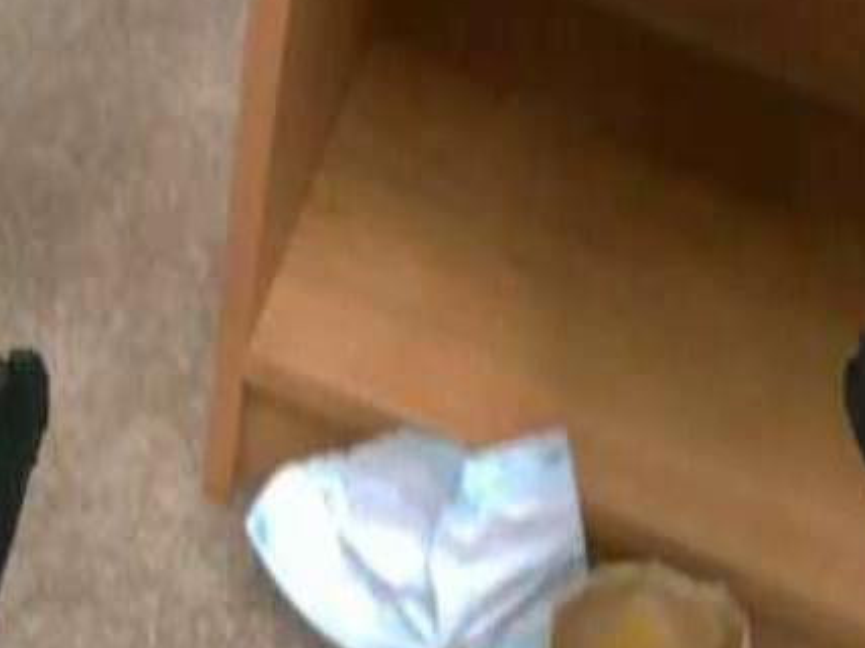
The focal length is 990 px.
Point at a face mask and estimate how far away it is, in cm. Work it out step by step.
Location: (426, 555)
Edges: (260, 563), (586, 563)
Span in pixels = 586 - 260 = 326 px
Real span ≈ 12.9 cm
Distance = focal length · real span / span in pixels = 990 · 12.9 / 326 = 39.2 cm
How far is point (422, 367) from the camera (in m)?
0.41
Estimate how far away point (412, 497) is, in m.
0.39
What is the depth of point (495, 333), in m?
0.43
